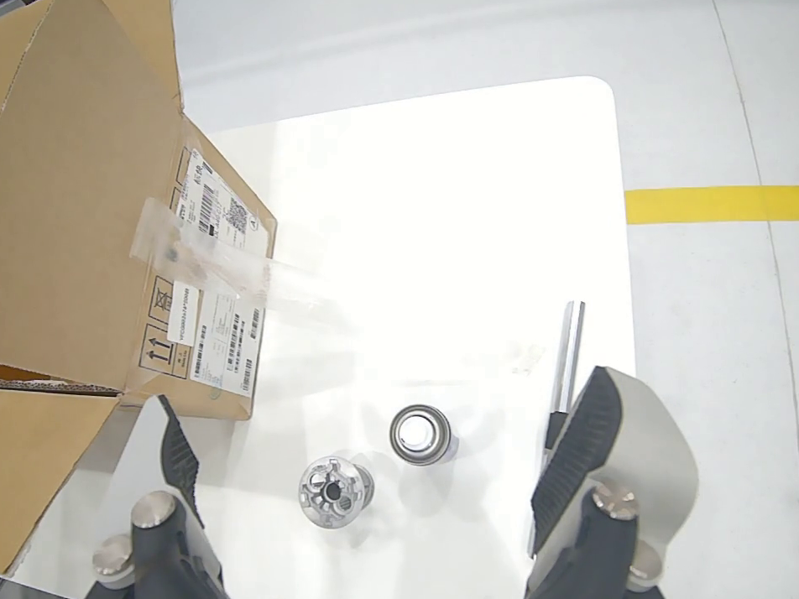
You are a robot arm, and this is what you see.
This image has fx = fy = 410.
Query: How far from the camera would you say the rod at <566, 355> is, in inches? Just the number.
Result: 14.2
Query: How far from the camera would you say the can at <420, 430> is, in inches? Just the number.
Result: 10.9
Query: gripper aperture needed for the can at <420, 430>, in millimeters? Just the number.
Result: 42
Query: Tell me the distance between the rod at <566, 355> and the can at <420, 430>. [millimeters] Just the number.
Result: 171
